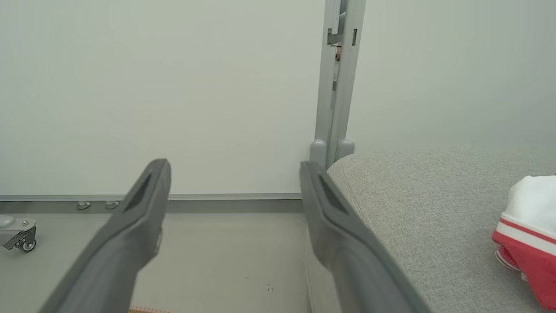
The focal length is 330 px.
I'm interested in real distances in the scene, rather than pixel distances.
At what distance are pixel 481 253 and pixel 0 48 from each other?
942 millimetres

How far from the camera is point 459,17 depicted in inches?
28.55

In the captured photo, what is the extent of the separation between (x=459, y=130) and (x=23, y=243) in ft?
3.64

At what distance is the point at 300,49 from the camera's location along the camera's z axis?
2.387 ft

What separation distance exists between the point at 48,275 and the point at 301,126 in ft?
2.30

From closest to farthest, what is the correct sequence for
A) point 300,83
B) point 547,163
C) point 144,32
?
point 547,163 → point 144,32 → point 300,83

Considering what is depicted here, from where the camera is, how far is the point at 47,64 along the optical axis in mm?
670

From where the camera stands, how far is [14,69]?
2.182ft

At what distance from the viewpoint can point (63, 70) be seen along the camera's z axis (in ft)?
2.24

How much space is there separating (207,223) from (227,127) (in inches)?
11.21

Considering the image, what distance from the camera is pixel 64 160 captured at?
2.581 ft

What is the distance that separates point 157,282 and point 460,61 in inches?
32.68

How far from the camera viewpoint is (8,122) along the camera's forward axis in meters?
0.72

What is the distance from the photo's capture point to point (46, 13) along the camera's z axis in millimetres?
622

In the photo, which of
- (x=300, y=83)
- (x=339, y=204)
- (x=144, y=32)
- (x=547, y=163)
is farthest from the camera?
(x=300, y=83)

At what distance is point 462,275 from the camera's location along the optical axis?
0.32 m

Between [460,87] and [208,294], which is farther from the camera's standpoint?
[460,87]

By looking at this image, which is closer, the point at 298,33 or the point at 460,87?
the point at 298,33

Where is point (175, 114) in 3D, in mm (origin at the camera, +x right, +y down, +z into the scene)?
(-249, -102, 763)

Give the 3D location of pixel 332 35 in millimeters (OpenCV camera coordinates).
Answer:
(117, -262, 723)

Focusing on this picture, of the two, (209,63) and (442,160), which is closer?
(442,160)

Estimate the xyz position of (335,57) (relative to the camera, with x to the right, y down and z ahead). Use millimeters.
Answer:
(127, -221, 748)

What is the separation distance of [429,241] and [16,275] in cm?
85.5
